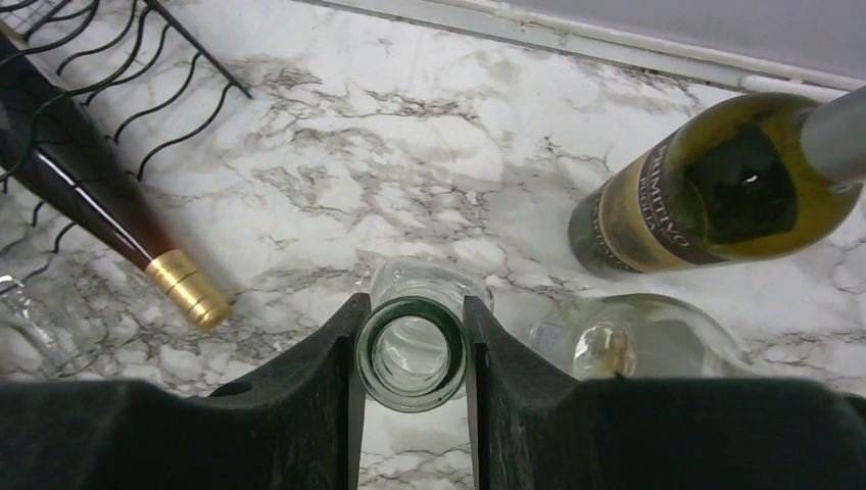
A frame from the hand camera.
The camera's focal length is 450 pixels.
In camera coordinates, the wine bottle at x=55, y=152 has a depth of 32.3 centimeters.
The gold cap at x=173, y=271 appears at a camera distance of 32.8 centimeters.
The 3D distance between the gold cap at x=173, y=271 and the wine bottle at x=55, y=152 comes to 12.2 centimeters.
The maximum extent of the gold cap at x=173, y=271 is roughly 6.6 centimeters.
